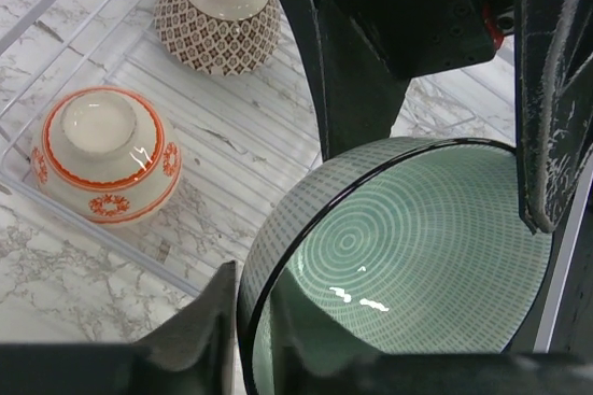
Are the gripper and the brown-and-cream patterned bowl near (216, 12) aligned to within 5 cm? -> yes
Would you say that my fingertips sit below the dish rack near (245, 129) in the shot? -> yes
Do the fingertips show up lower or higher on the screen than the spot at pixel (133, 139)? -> lower
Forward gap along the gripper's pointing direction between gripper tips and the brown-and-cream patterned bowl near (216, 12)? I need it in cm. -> 25.4
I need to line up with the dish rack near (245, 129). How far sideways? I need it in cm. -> left by 0.9
